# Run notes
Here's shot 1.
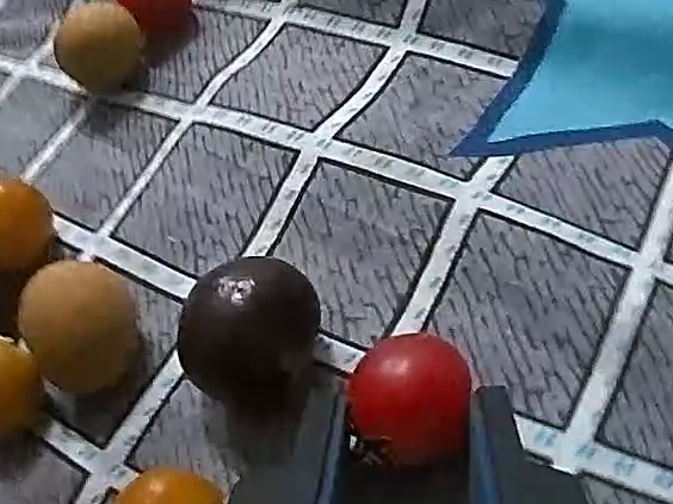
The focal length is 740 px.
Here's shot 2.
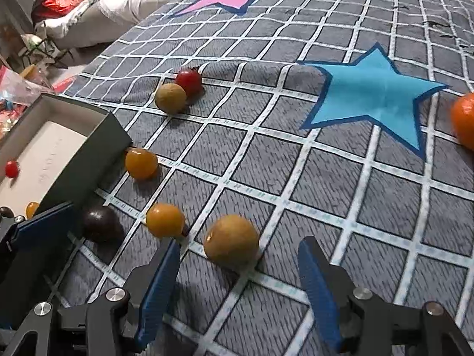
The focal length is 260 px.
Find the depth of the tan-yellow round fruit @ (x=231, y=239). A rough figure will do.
5 in
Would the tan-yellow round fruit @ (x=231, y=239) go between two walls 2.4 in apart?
yep
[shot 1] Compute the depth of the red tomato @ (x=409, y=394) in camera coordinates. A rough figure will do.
5 in
